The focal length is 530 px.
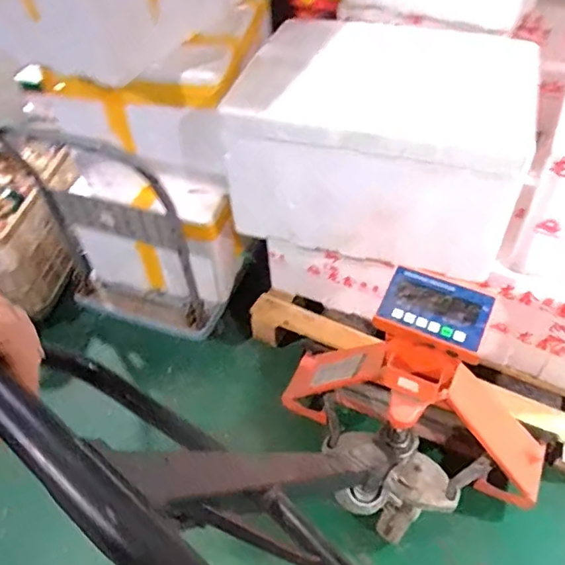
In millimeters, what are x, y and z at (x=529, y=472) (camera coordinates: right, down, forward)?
(607, 468, 1291)

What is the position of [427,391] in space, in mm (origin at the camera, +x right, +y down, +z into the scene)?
(284, 214, 1034)

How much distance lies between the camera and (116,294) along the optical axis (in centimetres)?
181.0

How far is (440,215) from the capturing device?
1.13 meters

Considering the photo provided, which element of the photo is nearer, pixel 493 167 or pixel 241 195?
pixel 493 167

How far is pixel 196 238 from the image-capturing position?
1.56m

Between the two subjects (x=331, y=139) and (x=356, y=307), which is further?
(x=356, y=307)

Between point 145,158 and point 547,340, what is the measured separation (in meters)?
1.16

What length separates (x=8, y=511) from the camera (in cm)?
140.6

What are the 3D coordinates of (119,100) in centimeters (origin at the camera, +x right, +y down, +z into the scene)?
(-44.8, -49.9, 144.3)

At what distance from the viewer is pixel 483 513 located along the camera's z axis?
1364mm

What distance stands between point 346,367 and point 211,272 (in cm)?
54.6

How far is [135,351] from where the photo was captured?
1.92m

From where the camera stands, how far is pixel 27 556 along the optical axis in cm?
141.1

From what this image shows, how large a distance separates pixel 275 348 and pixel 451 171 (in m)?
0.92

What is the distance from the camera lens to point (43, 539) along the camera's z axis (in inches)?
55.66

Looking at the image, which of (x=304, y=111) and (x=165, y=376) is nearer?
(x=304, y=111)

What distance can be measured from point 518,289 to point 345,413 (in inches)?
22.86

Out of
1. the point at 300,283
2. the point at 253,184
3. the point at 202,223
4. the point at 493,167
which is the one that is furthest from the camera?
the point at 300,283

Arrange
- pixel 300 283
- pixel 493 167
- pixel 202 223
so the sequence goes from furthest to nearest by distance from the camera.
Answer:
pixel 300 283
pixel 202 223
pixel 493 167

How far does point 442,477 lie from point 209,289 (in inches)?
34.71

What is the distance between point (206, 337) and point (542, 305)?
3.394ft

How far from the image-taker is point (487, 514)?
4.459 feet
